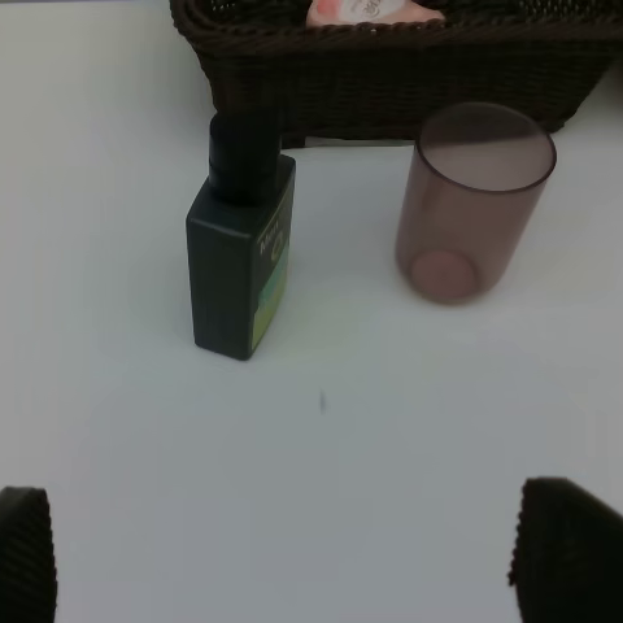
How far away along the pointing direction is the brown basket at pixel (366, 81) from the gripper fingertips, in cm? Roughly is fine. 39 cm
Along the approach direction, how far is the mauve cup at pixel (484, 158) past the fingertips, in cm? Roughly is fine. 31 cm
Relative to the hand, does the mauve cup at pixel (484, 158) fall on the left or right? right
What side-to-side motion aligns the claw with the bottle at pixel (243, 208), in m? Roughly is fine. left 0.01 m
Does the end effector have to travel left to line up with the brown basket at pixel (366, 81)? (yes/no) no
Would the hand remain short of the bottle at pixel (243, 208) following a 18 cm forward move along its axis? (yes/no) yes
